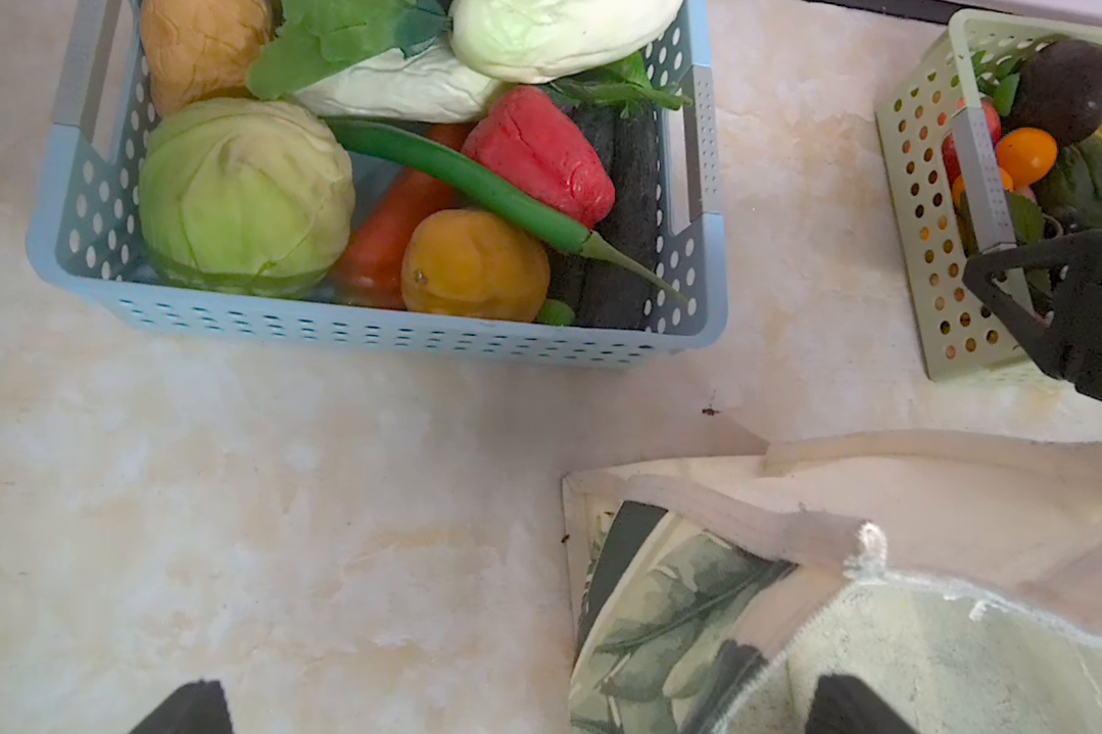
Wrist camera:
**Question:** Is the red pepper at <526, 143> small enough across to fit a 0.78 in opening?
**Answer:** No

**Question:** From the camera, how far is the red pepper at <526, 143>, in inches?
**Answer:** 13.1 in

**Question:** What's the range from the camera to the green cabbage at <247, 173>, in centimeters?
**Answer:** 28.1 cm

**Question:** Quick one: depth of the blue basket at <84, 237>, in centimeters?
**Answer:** 28.8 cm

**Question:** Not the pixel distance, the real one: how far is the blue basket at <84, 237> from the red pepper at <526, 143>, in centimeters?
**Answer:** 19.9 cm

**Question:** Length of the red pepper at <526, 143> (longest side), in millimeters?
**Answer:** 72 mm

